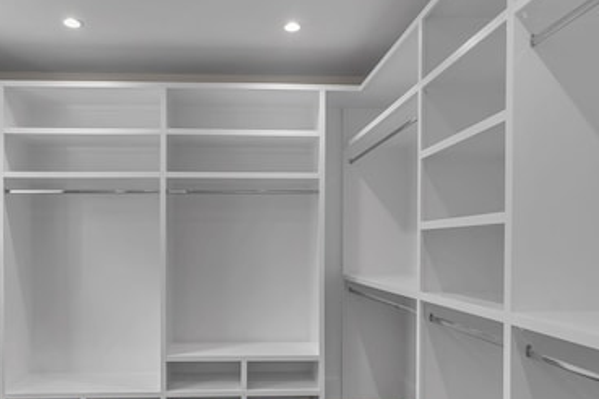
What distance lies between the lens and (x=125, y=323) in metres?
3.74

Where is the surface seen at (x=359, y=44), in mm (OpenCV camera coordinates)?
(366, -969, 3560)

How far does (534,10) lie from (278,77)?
2.56 meters

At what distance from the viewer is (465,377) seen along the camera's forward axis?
242cm

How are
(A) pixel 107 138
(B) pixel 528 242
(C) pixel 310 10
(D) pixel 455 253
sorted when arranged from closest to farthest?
(B) pixel 528 242
(D) pixel 455 253
(C) pixel 310 10
(A) pixel 107 138

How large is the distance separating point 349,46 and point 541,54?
1.98 m

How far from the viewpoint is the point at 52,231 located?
145 inches

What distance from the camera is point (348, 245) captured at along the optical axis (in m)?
3.96

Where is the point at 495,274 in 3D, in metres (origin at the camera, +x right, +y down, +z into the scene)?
(0.86, 0.34, 2.44)

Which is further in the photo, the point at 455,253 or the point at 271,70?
the point at 271,70

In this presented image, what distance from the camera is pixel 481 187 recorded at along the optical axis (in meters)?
2.47

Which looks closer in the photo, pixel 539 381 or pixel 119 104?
pixel 539 381

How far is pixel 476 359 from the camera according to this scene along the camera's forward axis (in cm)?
243

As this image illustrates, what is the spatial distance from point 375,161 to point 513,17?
7.57ft

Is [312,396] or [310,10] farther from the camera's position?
[312,396]

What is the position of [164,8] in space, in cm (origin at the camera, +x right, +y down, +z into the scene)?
(-73, -102, 294)

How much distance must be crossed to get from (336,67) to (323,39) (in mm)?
522

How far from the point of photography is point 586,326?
139 centimetres

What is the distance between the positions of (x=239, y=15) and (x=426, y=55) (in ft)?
3.65

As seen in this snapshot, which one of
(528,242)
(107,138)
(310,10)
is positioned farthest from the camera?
(107,138)

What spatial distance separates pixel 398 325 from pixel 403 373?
1.18 feet

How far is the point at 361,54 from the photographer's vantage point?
12.3 ft

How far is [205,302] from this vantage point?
382cm
